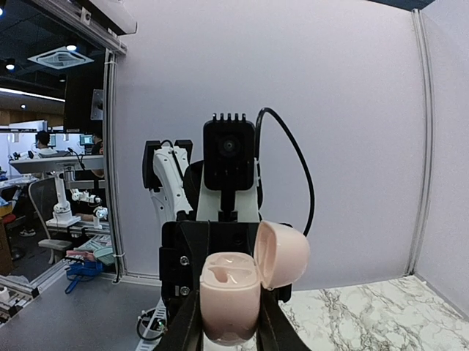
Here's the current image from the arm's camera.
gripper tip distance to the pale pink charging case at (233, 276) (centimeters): 2.0
